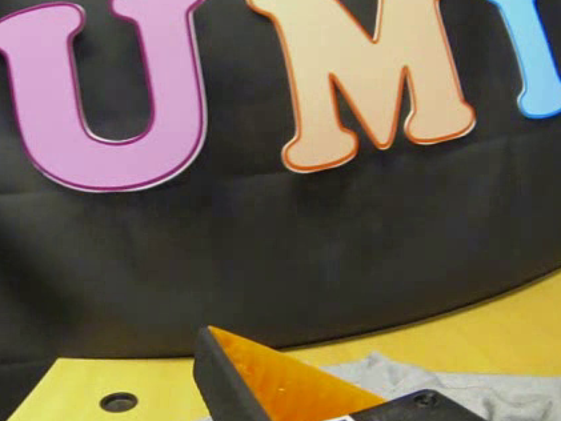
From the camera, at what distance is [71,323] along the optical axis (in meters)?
0.575

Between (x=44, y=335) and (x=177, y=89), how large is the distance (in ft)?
1.535

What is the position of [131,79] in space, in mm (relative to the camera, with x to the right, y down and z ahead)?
(-186, -194, 502)

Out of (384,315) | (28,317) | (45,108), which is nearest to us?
(45,108)

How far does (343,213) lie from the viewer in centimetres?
60.7

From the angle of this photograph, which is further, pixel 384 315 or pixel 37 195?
pixel 384 315

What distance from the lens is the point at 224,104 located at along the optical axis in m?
0.537

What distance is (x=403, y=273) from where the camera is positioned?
0.648 metres

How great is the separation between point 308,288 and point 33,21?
58.0cm

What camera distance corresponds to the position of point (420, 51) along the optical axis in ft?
1.918

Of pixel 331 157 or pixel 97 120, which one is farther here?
pixel 331 157

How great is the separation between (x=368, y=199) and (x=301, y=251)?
12.4cm

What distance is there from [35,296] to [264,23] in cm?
55.4

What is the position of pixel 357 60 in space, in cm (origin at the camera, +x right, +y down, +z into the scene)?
(12.3, -22.3, 56.5)

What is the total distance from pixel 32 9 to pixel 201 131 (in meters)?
0.304

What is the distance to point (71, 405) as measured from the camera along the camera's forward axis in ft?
1.574

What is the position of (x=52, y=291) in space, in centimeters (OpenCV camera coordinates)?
(-31.8, 14.4, 54.9)

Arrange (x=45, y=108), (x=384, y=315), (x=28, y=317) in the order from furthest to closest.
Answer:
(x=384, y=315), (x=28, y=317), (x=45, y=108)

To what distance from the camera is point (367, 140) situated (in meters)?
0.591

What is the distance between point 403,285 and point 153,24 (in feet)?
1.851

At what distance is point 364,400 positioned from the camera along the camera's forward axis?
0.107m

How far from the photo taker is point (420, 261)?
2.125 ft

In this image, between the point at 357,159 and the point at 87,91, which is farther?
the point at 357,159
